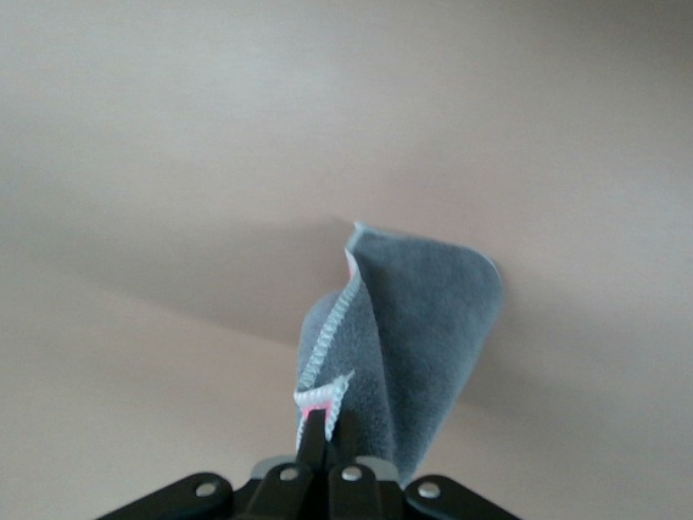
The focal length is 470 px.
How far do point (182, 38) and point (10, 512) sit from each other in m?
0.462

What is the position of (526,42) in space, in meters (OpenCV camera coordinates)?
(0.132, -0.159, 0.339)

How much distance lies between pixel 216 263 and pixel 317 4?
21.5 cm

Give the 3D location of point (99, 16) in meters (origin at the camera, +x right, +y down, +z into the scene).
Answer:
(-0.191, -0.188, 0.372)

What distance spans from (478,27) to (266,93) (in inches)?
6.51

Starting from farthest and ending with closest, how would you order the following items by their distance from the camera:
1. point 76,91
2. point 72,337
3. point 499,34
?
point 72,337
point 76,91
point 499,34

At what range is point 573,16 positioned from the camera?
1.091 ft

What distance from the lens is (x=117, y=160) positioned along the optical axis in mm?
388

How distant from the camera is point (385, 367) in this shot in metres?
0.274

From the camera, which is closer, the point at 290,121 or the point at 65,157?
the point at 290,121

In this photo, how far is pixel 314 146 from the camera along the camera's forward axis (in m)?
0.369

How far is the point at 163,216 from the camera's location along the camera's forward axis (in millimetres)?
391

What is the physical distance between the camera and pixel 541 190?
354 mm

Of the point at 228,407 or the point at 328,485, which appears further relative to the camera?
the point at 228,407

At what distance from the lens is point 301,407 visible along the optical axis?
161mm

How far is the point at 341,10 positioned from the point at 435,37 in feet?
0.237

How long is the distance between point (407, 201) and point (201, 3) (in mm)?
217

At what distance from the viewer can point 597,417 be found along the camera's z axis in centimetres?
37.5

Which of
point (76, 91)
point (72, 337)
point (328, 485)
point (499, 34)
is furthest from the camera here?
point (72, 337)

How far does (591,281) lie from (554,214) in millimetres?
61

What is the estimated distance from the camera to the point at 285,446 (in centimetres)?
41.2

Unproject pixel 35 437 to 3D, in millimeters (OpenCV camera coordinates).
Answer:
(-285, 164, 438)
